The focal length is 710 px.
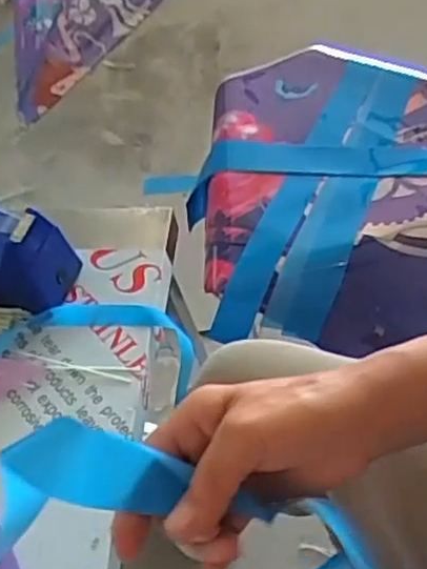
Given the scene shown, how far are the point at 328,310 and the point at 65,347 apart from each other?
27.5 centimetres

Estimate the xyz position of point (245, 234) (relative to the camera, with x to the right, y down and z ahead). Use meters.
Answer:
(0.036, -0.053, 0.777)

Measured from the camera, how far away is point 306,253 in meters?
0.75

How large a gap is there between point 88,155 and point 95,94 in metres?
0.17

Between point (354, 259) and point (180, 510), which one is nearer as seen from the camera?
point (180, 510)

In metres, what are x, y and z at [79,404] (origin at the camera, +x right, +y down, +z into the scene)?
(-0.122, 0.111, 0.662)

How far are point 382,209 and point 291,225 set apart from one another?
9.8cm

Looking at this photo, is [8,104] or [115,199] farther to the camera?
[8,104]

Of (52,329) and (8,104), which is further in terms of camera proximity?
(8,104)

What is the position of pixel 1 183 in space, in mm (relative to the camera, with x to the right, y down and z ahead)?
(-425, -199, 1542)

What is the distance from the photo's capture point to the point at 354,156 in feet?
2.67

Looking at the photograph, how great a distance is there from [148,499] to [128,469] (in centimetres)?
1.8

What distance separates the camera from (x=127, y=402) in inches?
25.87

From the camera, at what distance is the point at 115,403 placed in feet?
2.16

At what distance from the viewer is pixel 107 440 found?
35.3 centimetres

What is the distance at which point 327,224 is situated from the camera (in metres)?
0.77

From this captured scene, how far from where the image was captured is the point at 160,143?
61.62 inches

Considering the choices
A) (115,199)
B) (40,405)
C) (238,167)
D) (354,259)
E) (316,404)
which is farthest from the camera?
(115,199)

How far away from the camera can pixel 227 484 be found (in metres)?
0.34

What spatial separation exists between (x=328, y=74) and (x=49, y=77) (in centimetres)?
100.0

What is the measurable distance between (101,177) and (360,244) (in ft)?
3.02

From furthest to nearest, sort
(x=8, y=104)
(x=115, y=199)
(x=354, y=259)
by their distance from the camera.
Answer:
(x=8, y=104) → (x=115, y=199) → (x=354, y=259)

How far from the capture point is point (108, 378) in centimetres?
67.1
